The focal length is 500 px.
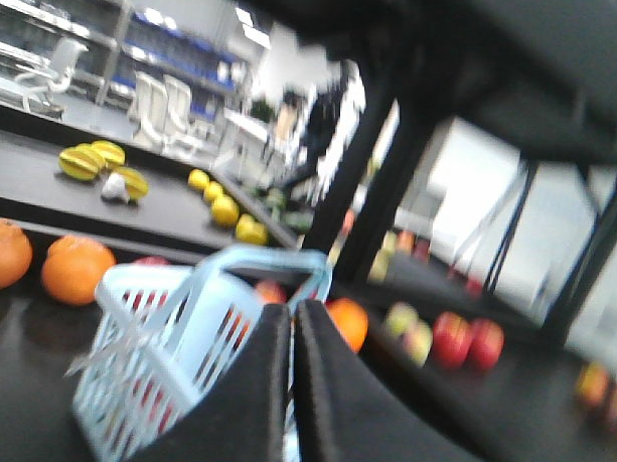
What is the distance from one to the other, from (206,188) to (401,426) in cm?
155.6

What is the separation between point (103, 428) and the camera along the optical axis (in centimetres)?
48.7

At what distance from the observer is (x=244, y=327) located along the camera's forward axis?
0.619 metres

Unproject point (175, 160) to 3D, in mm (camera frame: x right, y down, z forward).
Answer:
(-442, -235, 1641)

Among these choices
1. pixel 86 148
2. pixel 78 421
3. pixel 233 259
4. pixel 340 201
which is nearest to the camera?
pixel 233 259

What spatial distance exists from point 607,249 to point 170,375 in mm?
1713

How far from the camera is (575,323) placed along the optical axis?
1.846 metres

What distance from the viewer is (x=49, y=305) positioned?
2.279 feet

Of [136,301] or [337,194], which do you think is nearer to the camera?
[136,301]

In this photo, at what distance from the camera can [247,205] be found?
4.803 feet

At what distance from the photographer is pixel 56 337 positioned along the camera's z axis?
0.638 meters

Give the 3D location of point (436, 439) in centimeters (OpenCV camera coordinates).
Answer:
(1.7, 2.7, 6.7)

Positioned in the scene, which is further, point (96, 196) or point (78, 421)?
point (96, 196)

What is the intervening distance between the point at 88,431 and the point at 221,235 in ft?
2.761

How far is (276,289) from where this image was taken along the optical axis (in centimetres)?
93.5

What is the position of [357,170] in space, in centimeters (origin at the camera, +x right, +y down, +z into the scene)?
(10.3, -12.6, 103.9)

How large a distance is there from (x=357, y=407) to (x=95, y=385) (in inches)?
19.60

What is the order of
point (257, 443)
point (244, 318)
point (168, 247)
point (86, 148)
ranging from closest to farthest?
point (257, 443) → point (244, 318) → point (168, 247) → point (86, 148)

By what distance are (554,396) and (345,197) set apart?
86.7cm

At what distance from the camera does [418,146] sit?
3.640 feet

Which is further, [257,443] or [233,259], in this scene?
[233,259]

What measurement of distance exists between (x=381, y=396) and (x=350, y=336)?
0.868 m

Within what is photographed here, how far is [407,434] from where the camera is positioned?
68mm
